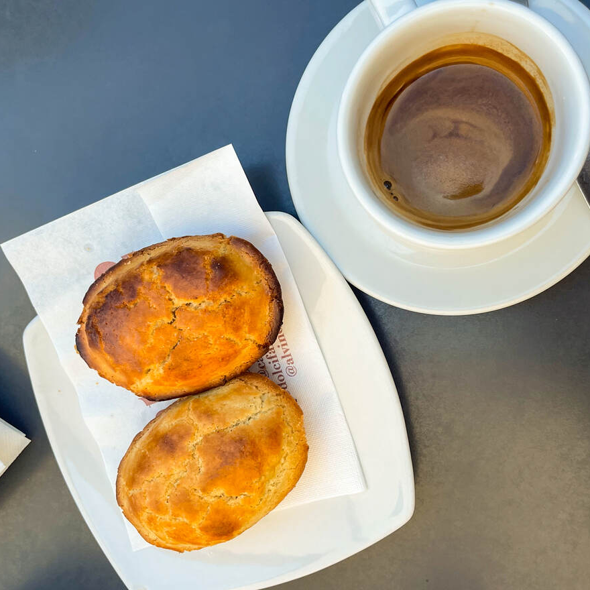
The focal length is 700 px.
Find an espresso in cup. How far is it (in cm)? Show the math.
Position in the image: (459, 135)
Edges: (390, 207), (530, 60)
Span in the image = √((530 − 390)² + (207 − 60)²) = 203 px
Real span ≈ 7.0 cm
Depth = focal length × real span ÷ span in the image = 700 × 7.0 ÷ 203 = 24.1 cm
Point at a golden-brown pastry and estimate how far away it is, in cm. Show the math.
Position in the image: (181, 315)
Edges: (77, 348), (279, 285)
Span in the image = √((279 − 77)² + (348 − 285)²) = 212 px
Real span ≈ 7.5 cm
Depth = focal length × real span ÷ span in the image = 700 × 7.5 ÷ 212 = 24.8 cm
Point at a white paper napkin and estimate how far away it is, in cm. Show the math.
Position in the image: (150, 224)
Edges: (72, 213), (363, 479)
Span in the image = √((363 − 72)² + (479 − 213)²) = 394 px
Real span ≈ 15.2 cm
Depth = focal length × real span ÷ span in the image = 700 × 15.2 ÷ 394 = 27.0 cm
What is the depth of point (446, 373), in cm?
28.4
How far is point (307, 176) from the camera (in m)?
0.249
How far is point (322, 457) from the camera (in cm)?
27.0
